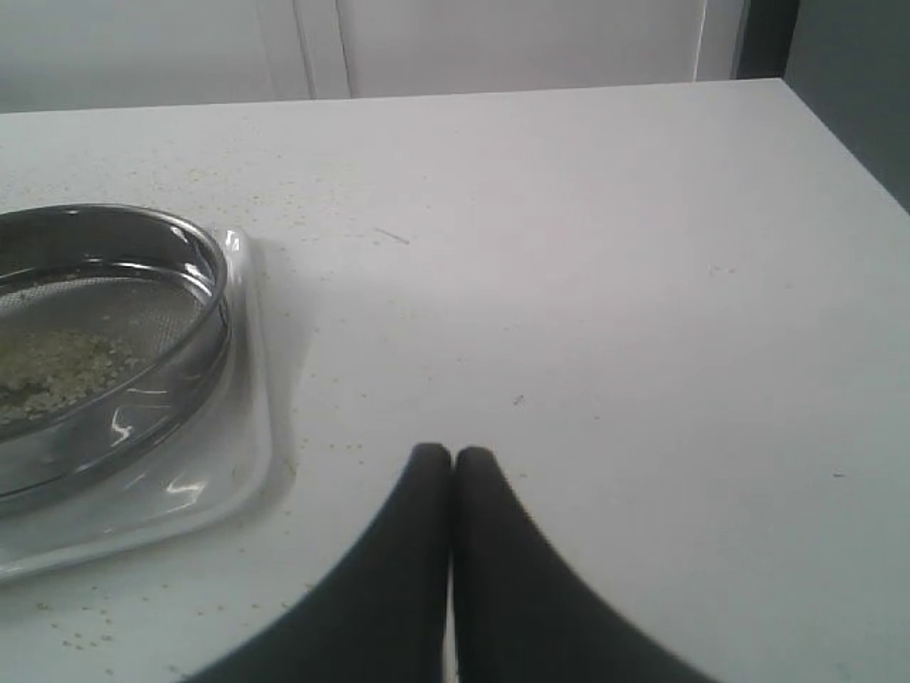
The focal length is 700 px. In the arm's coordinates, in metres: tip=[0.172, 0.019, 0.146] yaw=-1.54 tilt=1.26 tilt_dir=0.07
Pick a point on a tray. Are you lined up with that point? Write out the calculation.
Tray: at (253, 427)
Spot straight below the gripper: below the picture
Gap right in the picture ≈ -0.113 m
Gap up in the picture ≈ 0.164 m
Picture right, in the arm's axes = (cos(yaw), sin(yaw)) = (cos(-1.54), sin(-1.54)) = (0.031, -1.000)
Picture up, in the arm's axes = (-sin(yaw), cos(yaw)) = (1.000, 0.031)
Move = gap right × picture right + gap up × picture up = -0.113 × (0.031, -1.000) + 0.164 × (1.000, 0.031) = (0.160, 0.118) m
New position = tip + move = (0.172, 0.019) + (0.160, 0.118) = (0.332, 0.137) m
Distance to move = √(0.160² + 0.118²) = 0.199 m
Lined up (within 0.02 m)? 0.199 ≥ 0.02, so no
